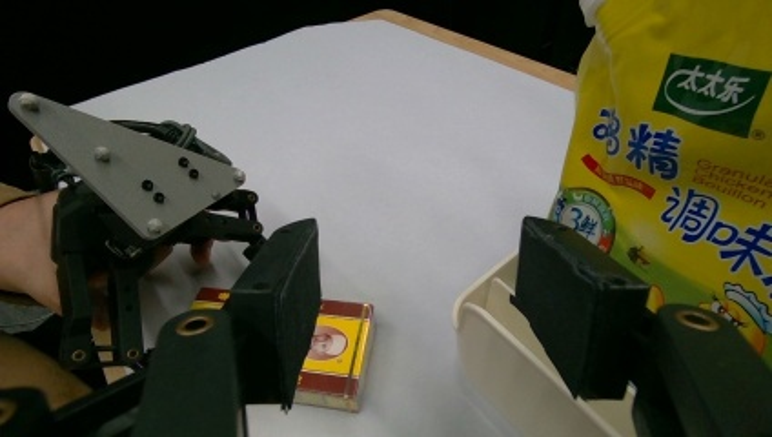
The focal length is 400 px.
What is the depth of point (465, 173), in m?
0.362
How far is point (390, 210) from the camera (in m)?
0.334
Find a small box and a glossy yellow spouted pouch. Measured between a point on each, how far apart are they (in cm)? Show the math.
Small box: at (330, 381), depth ~ 21.2 cm
Glossy yellow spouted pouch: at (663, 197), depth ~ 15.2 cm
Offset in the image plane ~ 16.7 cm
Depth offset = 21.2 - 15.2 = 6.0 cm
Total distance = sqrt(offset in the image plane**2 + depth offset**2) = sqrt(16.7**2 + 6.0**2) = 17.7 cm
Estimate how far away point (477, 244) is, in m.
0.302
